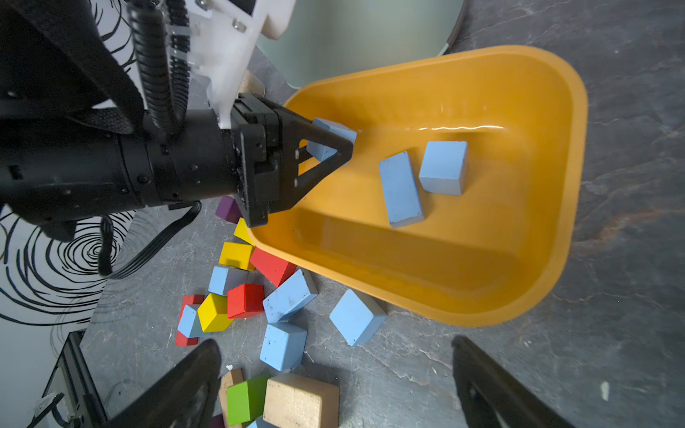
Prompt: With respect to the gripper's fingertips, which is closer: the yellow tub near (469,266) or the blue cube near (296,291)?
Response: yellow tub

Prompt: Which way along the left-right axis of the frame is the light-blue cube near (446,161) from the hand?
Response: right

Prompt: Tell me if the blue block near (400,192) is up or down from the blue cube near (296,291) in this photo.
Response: up

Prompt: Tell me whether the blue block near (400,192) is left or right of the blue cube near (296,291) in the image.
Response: right

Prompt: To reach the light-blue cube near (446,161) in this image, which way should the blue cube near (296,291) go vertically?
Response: up

